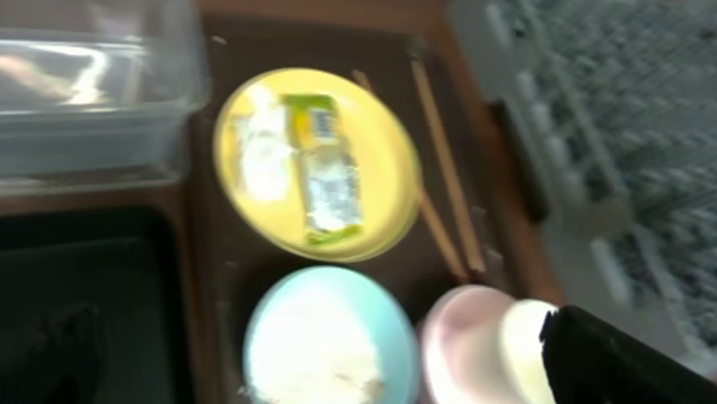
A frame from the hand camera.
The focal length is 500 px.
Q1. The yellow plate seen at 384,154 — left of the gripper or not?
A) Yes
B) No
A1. B

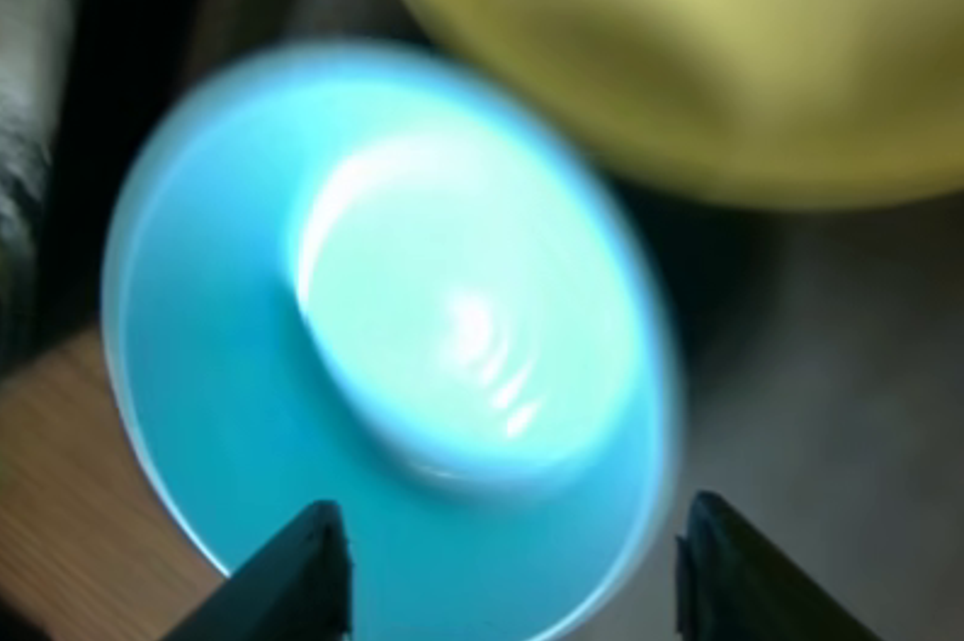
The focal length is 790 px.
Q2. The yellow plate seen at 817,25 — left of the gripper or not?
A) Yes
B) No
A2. B

